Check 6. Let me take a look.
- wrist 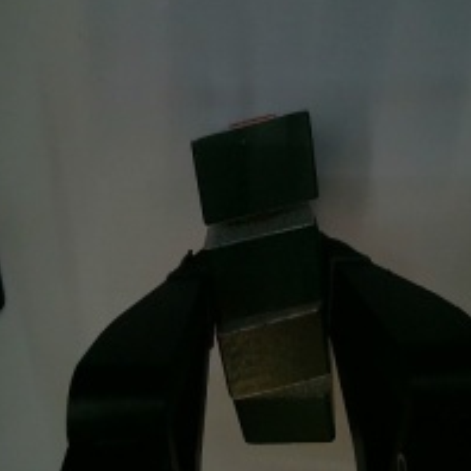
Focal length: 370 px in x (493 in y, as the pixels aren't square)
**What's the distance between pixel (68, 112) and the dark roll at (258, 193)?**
Around 10.2 centimetres.

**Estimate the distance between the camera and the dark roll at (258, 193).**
Around 10.8 centimetres.

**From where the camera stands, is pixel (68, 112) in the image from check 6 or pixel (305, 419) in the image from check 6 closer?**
Pixel (305, 419) in the image from check 6.

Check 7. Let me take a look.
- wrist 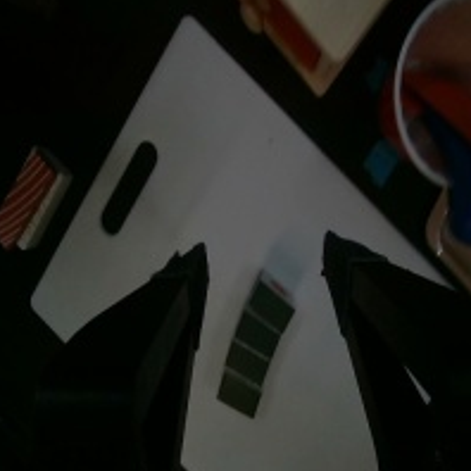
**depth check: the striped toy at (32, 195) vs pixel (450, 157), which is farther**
The striped toy at (32, 195).

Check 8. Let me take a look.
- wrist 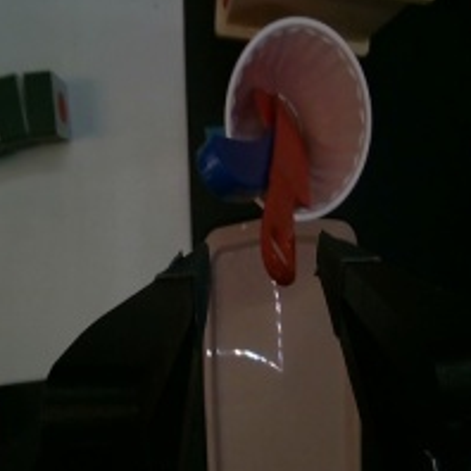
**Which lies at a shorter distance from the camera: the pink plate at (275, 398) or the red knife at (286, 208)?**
The red knife.

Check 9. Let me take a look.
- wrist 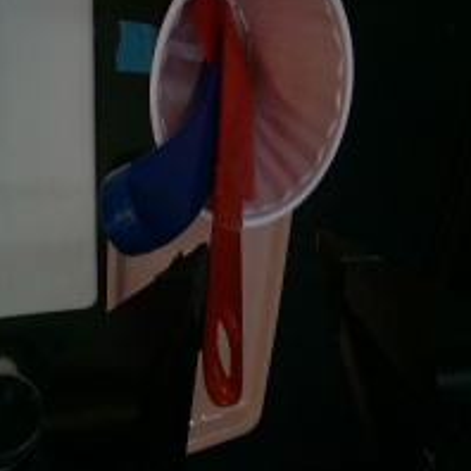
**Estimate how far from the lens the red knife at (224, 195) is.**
Around 16.0 centimetres.

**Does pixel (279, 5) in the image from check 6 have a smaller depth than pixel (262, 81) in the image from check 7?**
Yep.

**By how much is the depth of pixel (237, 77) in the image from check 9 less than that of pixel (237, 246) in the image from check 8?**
13.4 centimetres.

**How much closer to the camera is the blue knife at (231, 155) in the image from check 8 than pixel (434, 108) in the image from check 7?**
7.1 centimetres.

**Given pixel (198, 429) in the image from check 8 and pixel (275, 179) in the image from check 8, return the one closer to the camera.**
Pixel (275, 179) in the image from check 8.

